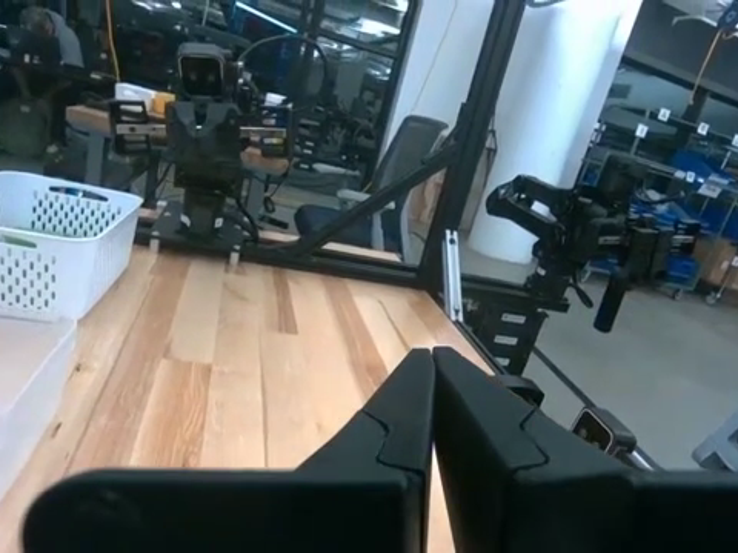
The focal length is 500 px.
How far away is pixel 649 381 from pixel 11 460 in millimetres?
3185

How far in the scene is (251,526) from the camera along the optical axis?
0.117 ft

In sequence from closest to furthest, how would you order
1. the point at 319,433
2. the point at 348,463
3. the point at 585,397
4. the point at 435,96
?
1. the point at 348,463
2. the point at 319,433
3. the point at 585,397
4. the point at 435,96

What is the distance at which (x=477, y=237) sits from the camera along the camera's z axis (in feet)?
14.792

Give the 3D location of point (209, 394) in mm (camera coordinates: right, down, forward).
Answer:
(-131, 98, 417)

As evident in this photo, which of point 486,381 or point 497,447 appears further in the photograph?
point 486,381

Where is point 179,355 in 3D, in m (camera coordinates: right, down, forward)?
(-0.173, 0.073, 0.462)

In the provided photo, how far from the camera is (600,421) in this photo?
423 millimetres

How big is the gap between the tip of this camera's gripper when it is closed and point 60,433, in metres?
0.327

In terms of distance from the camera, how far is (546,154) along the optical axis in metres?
4.169

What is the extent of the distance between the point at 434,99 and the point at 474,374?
4.578m

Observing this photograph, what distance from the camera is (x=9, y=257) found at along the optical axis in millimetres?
420

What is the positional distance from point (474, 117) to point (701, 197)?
4.753 m

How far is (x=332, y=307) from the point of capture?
2.152ft

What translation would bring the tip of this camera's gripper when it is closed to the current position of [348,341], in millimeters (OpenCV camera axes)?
(-38, 55, 465)

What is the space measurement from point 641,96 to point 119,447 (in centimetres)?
532.0

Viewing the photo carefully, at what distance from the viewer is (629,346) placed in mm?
3322

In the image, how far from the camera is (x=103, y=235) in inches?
18.31

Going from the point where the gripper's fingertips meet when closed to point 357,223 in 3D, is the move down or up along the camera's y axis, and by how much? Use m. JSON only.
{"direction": "up", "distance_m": 0.099}

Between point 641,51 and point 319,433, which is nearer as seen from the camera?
point 319,433

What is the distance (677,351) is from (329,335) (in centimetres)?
369.8

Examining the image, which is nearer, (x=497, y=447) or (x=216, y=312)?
(x=497, y=447)

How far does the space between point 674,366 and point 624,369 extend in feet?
1.658

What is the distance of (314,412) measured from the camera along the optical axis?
428 millimetres

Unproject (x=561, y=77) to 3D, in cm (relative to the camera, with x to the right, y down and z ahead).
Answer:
(158.1, -163.0, 400.5)

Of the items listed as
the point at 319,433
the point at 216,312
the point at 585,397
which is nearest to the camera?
the point at 319,433

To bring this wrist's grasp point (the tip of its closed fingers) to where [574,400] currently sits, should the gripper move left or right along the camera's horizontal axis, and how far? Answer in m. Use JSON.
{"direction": "right", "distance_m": 1.005}
